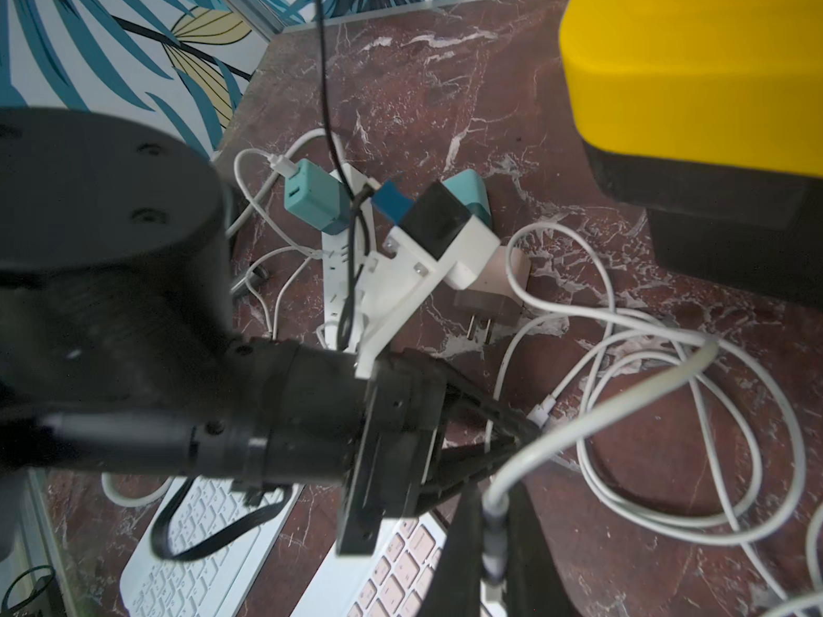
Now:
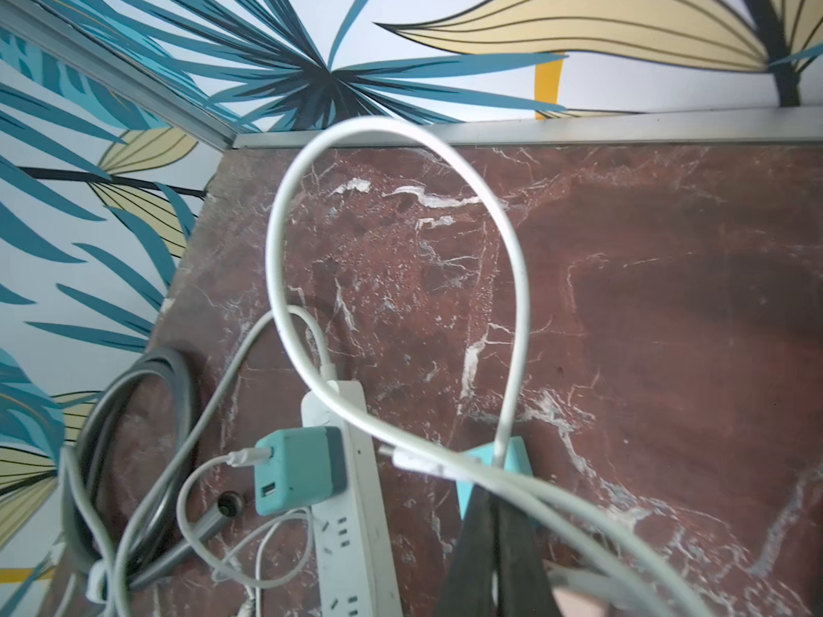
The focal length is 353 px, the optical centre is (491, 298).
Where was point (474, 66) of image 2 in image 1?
out of view
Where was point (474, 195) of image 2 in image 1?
[472, 33]
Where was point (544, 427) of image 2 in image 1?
[502, 178]
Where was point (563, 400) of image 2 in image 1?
[518, 157]
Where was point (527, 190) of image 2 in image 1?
[513, 23]
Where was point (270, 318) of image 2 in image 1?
[300, 143]
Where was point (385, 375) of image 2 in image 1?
[388, 168]
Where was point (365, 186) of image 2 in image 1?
[388, 41]
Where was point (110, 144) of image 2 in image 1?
[181, 14]
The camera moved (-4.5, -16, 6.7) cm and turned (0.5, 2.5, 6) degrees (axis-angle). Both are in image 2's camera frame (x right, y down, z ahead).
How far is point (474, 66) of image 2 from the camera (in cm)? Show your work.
Match in image 1: out of view, so can't triangulate
Estimated depth ≈ 26.6 cm
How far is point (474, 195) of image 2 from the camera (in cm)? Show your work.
Match in image 1: (472, 33)
Lens distortion: small, but non-square pixels can throw off triangulation
Estimated depth ≈ 28.1 cm
